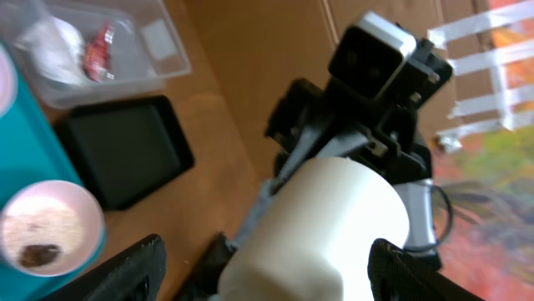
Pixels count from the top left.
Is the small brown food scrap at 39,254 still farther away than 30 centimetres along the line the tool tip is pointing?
no
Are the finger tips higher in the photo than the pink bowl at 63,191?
no
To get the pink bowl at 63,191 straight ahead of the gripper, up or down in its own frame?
down
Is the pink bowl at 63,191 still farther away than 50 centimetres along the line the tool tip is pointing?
no
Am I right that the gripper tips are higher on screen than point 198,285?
yes
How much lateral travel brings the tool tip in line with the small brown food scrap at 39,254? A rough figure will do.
29 centimetres to the left
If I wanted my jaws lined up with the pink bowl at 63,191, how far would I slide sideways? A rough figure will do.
29 centimetres to the left
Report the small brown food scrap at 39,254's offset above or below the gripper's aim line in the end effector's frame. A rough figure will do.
20 centimetres down
